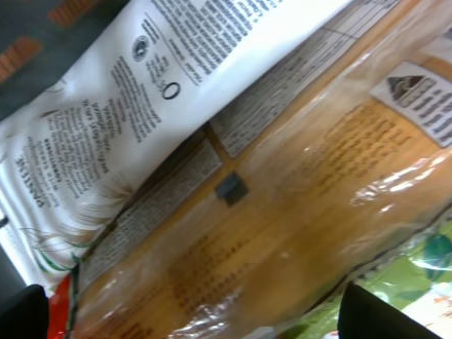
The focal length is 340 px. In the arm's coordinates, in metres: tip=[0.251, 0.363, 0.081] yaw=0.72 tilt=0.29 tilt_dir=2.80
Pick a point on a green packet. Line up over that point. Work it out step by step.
Green packet: pixel (446, 283)
Going straight down, the gripper lands at: (184, 303)
Gap right in the picture ≈ 0.079 m
Gap up in the picture ≈ 0.002 m
Picture right, in the arm's axes = (cos(yaw), sin(yaw)) = (cos(0.72), sin(0.72)) = (0.752, 0.659)
Picture up, in the arm's axes = (-sin(yaw), cos(yaw)) = (-0.659, 0.752)
Move = gap right × picture right + gap up × picture up = 0.079 × (0.752, 0.659) + 0.002 × (-0.659, 0.752) = (0.058, 0.054) m
Target = tip + move = (0.251, 0.363) + (0.058, 0.054) = (0.309, 0.417) m
Length of the move = √(0.058² + 0.054²) = 0.079 m
Lined up before moving (within 0.02 m)? 0.079 ≥ 0.02, so no
